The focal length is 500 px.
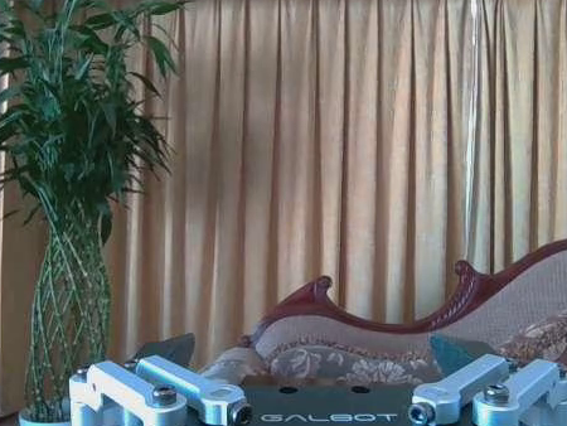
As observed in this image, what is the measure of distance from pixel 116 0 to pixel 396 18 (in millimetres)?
1493

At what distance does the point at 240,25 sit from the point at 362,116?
0.817 meters

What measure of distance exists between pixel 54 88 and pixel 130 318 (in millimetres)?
1271

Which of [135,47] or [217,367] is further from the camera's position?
[135,47]

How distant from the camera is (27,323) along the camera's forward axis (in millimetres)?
2643

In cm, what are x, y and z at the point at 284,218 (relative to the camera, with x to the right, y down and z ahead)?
(0.3, 3.1, 261.1)

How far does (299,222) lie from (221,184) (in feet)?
1.518

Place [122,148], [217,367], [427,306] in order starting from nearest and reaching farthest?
[217,367]
[122,148]
[427,306]

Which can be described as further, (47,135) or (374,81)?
(374,81)

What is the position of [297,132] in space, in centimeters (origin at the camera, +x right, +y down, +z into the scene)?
(7.6, -41.8, 261.5)

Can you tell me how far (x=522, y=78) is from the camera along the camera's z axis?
8.275ft

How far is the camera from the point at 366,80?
2579mm

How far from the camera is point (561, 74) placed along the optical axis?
2506mm

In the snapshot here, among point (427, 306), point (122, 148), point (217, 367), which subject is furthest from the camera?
point (427, 306)

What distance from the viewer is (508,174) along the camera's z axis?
2.514 metres

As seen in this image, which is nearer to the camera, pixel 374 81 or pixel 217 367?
pixel 217 367

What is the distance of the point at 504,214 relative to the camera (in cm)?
250.0

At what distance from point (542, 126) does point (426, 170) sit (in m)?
0.629

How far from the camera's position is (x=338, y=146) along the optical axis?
2576 millimetres

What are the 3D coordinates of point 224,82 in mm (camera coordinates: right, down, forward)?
(-312, -694, 2666)

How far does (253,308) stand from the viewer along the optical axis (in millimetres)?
2608

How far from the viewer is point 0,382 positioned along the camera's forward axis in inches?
105.81

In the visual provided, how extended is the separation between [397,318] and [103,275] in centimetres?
143.6
